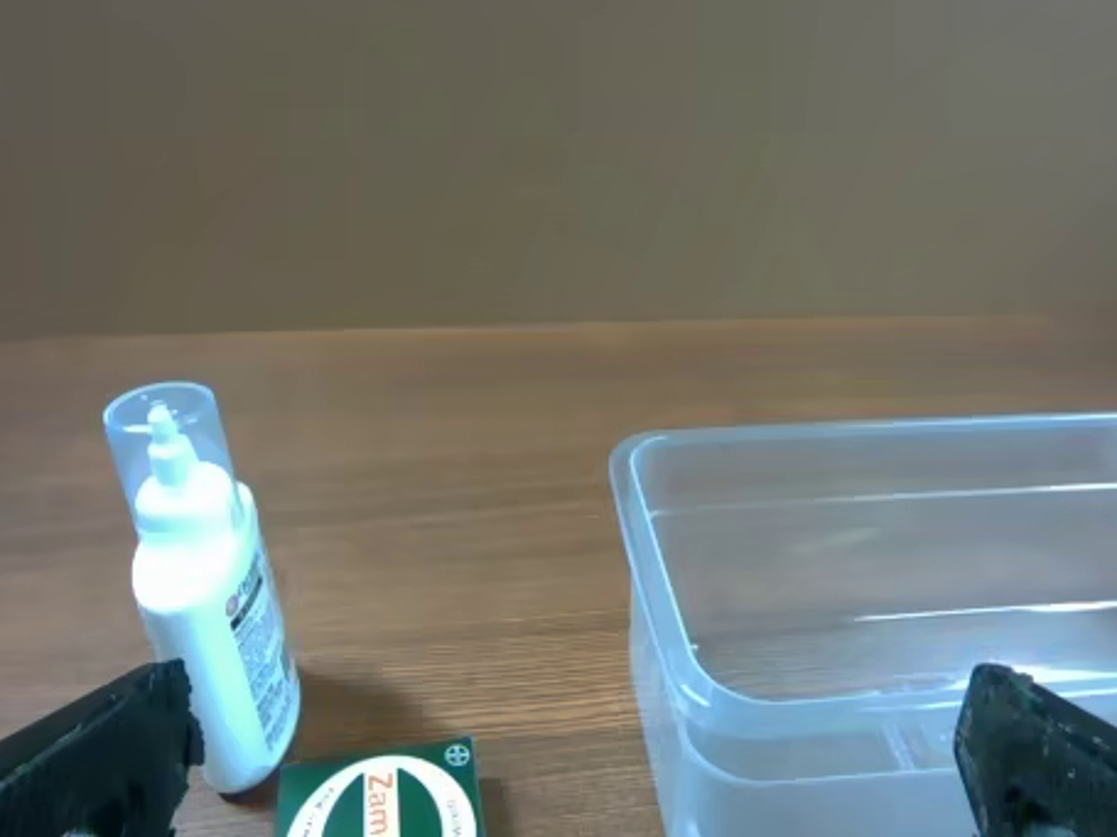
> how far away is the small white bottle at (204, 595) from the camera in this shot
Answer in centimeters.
Approx. 22.8cm
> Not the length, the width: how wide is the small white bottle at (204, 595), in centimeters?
Approx. 3.9cm
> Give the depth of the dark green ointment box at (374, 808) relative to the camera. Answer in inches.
Approx. 9.4in
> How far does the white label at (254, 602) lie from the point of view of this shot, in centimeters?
Approx. 24.9cm
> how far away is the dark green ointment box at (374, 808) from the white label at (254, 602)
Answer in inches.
Approx. 2.9in
